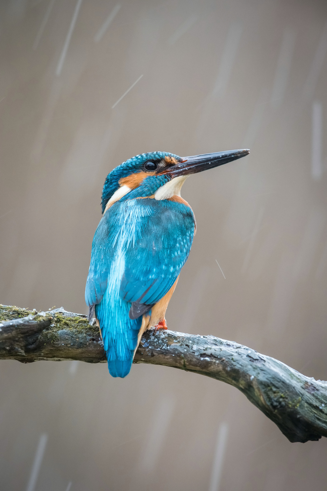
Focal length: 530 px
true width of the common kingfisher: 4.7 cm
viewer distance to the common kingfisher: 26.1 cm
